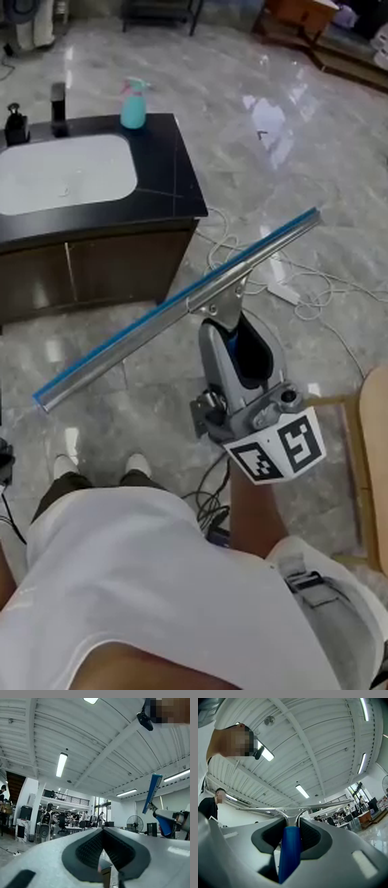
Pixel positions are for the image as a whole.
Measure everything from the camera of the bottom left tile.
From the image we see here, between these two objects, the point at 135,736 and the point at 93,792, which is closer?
the point at 135,736

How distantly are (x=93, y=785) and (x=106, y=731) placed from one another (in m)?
2.734

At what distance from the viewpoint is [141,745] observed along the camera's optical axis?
1.424 meters

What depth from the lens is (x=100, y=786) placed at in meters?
3.868

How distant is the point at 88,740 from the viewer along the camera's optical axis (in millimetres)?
1525

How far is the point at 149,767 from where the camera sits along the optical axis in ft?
6.779

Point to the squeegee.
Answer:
(154, 791)

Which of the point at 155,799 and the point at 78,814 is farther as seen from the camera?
the point at 78,814

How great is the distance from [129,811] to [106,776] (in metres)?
3.273

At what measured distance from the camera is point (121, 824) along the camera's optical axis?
15.817 ft

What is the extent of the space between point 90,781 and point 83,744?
1.869m

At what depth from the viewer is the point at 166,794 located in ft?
9.983

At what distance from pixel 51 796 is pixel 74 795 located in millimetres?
2416

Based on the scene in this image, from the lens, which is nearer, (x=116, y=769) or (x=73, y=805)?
(x=116, y=769)

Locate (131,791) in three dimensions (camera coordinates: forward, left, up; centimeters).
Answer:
(322.2, -173.2, 6.0)

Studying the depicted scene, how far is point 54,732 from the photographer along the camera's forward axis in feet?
4.339

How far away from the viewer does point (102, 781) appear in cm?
336.5

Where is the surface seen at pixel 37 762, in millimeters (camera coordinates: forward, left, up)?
(2343, 2270, 1178)
